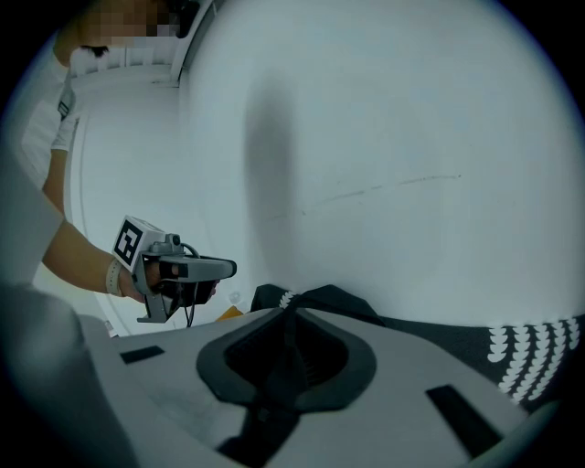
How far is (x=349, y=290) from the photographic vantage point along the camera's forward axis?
316 mm

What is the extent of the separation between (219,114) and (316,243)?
74.1 cm

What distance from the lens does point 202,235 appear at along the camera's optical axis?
3.054 ft

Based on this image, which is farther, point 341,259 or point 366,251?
point 341,259

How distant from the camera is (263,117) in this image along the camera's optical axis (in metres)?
0.35

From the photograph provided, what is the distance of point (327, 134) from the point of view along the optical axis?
253mm

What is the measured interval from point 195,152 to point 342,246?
1.11 m

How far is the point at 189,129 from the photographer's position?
2.553 feet

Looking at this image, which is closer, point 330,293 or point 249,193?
point 330,293

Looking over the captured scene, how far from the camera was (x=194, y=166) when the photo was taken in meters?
0.83

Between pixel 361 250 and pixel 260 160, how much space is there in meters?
0.39

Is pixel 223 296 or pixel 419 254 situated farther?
pixel 223 296

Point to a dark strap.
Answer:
[280,385]

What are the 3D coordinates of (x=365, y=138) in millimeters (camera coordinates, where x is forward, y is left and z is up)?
(208, -132, 175)

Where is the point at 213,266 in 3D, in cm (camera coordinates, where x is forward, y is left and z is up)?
(17.5, 11.2, -4.6)

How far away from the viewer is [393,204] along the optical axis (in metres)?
0.21

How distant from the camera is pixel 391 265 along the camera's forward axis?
0.24 meters

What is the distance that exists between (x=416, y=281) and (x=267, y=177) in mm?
464
